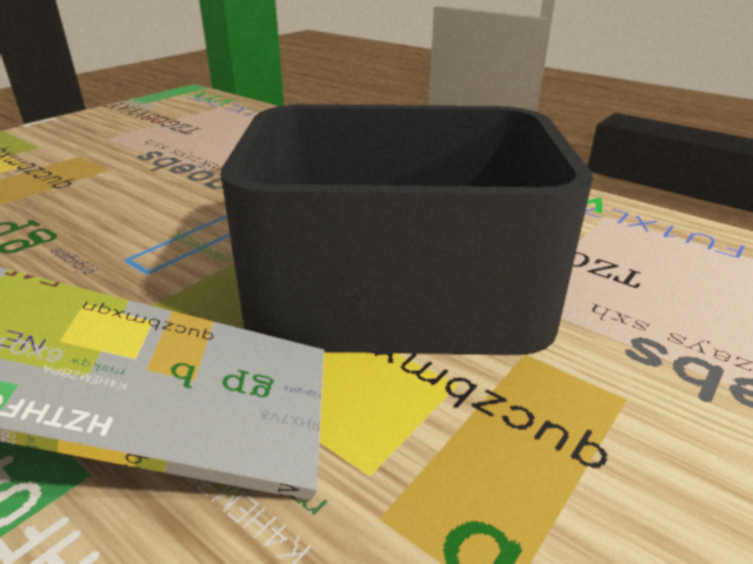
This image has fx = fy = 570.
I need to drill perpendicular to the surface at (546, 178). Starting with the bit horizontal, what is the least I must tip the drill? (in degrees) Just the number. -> 0
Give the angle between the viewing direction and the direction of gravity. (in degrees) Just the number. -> 57
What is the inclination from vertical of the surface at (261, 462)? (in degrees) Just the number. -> 70
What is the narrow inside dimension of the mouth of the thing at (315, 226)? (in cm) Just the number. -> 10
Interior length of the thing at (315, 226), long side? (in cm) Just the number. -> 13
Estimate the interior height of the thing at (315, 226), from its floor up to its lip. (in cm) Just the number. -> 7
